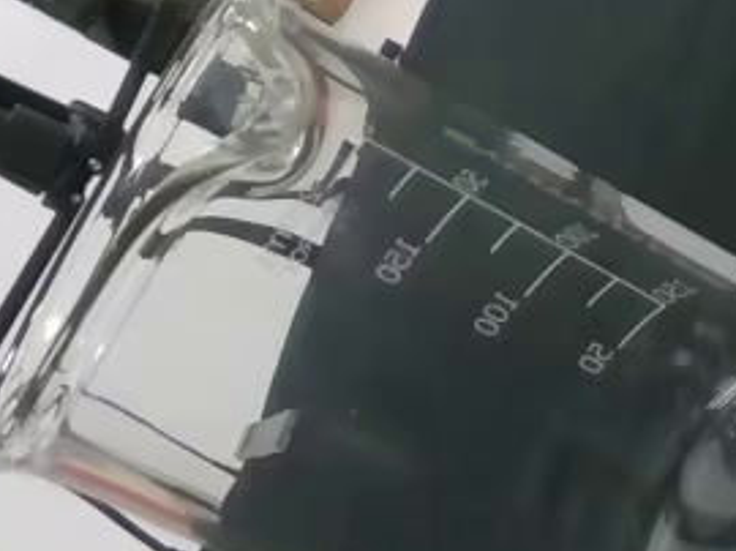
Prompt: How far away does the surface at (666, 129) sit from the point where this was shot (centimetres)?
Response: 33.2 cm

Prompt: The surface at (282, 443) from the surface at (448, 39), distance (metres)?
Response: 0.368 m

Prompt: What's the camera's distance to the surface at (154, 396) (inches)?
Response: 7.5 in

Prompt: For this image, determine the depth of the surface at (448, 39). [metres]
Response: 0.551 m

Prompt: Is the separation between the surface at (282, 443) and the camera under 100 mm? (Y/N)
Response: N

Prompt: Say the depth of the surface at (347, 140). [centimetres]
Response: 18.3 cm

